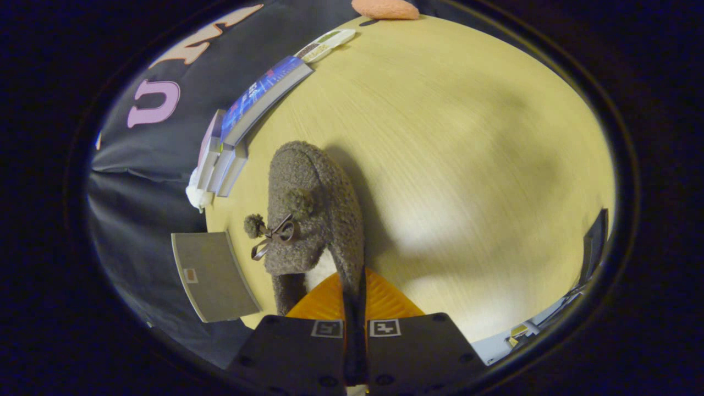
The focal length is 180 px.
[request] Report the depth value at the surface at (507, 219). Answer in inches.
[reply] 4.4 in
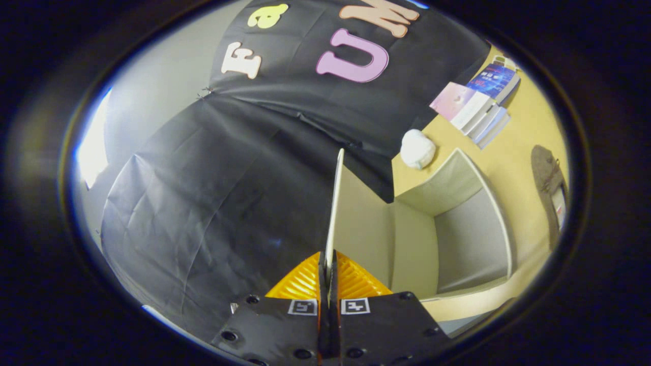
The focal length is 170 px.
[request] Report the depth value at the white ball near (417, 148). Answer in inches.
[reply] 19.7 in
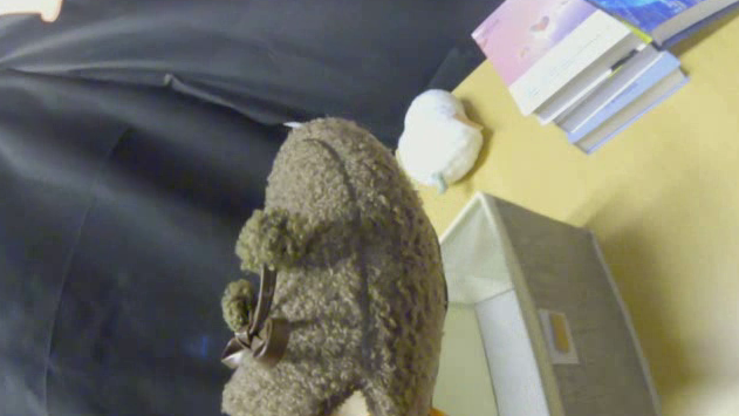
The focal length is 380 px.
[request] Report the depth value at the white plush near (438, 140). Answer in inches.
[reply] 21.8 in
